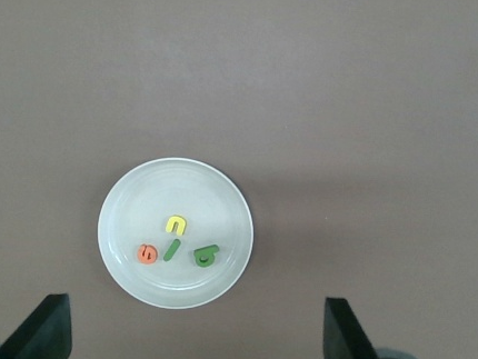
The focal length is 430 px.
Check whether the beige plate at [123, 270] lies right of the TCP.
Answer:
no
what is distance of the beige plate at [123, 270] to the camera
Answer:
0.564 meters
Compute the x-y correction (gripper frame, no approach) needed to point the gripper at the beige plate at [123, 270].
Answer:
left: 0.124 meters and down: 0.145 meters
